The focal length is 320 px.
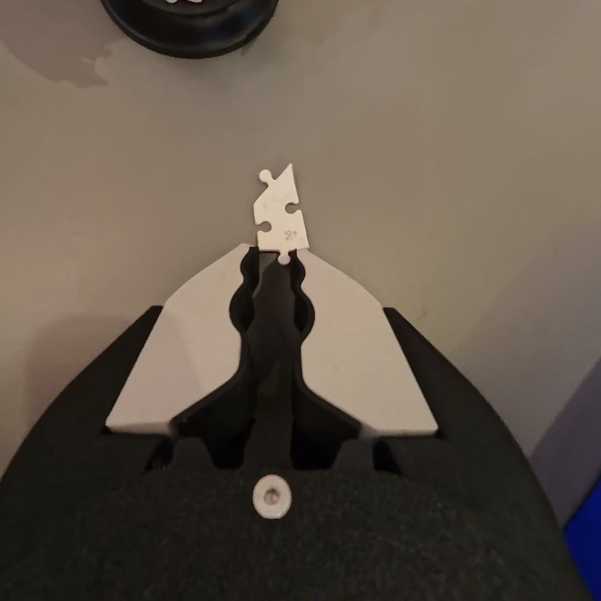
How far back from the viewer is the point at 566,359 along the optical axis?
0.17 meters

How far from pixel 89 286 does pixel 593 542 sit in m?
0.23

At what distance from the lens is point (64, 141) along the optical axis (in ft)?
0.43

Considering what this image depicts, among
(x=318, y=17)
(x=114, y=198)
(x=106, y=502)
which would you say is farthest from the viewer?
(x=318, y=17)

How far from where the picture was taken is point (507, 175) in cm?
16.8

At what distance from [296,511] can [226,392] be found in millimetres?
27

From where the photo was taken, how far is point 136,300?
13.3 cm

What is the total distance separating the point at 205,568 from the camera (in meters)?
0.04

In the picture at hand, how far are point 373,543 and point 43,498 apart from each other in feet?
0.17

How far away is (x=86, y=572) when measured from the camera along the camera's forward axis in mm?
42

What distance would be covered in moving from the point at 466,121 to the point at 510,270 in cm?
8.0

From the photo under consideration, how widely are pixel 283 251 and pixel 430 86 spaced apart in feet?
0.39

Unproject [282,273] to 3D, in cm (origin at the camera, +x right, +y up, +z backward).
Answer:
(-0.9, 1.3, -14.5)

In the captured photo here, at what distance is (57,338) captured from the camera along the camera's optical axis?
0.414ft

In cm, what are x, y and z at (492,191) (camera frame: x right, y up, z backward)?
(9.6, 5.6, -16.6)

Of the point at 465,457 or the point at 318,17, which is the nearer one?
the point at 465,457

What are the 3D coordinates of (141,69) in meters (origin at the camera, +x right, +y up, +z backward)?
(-0.077, 0.111, -0.139)

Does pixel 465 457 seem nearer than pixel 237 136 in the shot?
Yes

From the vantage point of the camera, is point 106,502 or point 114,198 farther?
point 114,198

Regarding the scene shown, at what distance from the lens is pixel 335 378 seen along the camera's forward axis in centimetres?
7.5

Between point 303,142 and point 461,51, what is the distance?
10.4cm

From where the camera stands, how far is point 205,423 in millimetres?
66

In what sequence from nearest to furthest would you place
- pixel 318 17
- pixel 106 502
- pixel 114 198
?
pixel 106 502 → pixel 114 198 → pixel 318 17
